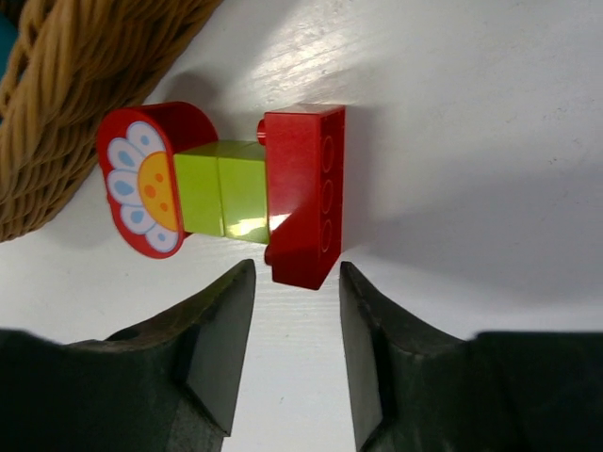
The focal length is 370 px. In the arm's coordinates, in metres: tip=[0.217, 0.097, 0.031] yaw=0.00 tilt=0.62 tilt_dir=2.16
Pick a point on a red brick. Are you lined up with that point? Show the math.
Red brick: pixel (306, 193)
Going straight down, the gripper lands at: (295, 270)
Error right in the image ≈ 0.010 m
Error up in the image ≈ 0.036 m
Image right, in the arm's axes = (cos(yaw), sin(yaw)) = (cos(0.00), sin(0.00)) = (1.000, 0.000)
Image up, in the arm's axes = (-sin(yaw), cos(yaw)) = (0.000, 1.000)
Move = error right · image right + error up · image up = 0.010 · (1.000, 0.000) + 0.036 · (0.000, 1.000) = (0.010, 0.036) m
Target = tip + move = (0.217, 0.097) + (0.010, 0.036) = (0.227, 0.133) m
Length of the move = √(0.010² + 0.036²) = 0.037 m
Lined up (within 0.02 m)? 0.037 ≥ 0.02, so no
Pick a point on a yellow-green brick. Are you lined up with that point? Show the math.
Yellow-green brick: pixel (223, 191)
Going straight down, the gripper lands at: (295, 270)
Error right in the image ≈ -0.022 m
Error up in the image ≈ 0.034 m
Image right, in the arm's axes = (cos(yaw), sin(yaw)) = (cos(0.00), sin(0.00)) = (1.000, 0.000)
Image up, in the arm's axes = (-sin(yaw), cos(yaw)) = (0.000, 1.000)
Move = error right · image right + error up · image up = -0.022 · (1.000, 0.000) + 0.034 · (0.000, 1.000) = (-0.022, 0.034) m
Target = tip + move = (0.217, 0.097) + (-0.022, 0.034) = (0.195, 0.131) m
Length of the move = √((-0.022)² + 0.034²) = 0.040 m
Lined up (within 0.02 m)? 0.040 ≥ 0.02, so no
